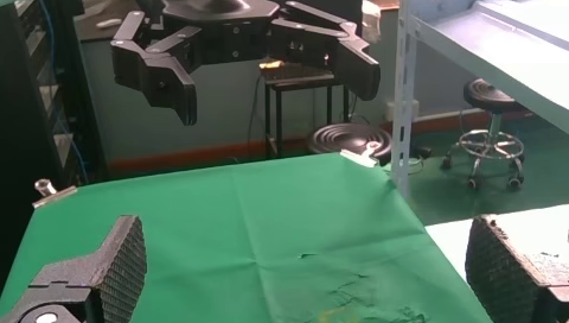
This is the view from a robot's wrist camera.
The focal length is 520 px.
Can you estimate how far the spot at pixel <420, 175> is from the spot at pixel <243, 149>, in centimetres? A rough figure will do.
around 102 cm
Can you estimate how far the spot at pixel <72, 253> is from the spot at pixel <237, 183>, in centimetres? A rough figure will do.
around 28 cm
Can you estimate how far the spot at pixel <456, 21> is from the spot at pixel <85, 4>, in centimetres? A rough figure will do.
around 225 cm
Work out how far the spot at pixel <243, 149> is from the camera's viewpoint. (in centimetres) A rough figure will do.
around 304 cm
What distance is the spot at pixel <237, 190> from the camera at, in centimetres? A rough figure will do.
around 85 cm
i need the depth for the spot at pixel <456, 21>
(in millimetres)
around 746 mm
